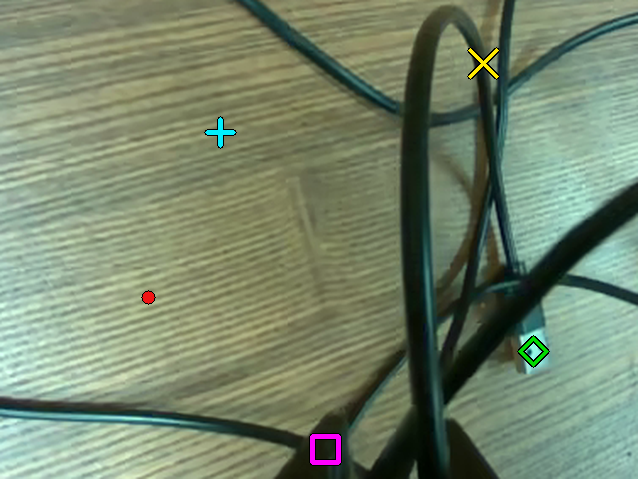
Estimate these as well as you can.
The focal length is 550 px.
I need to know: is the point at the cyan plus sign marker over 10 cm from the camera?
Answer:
yep
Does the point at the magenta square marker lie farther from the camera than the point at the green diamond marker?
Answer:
nope
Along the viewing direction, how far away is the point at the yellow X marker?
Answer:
approximately 16.8 cm
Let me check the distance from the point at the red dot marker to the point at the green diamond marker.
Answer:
approximately 11.4 cm
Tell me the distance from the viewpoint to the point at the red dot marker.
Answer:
approximately 14.6 cm
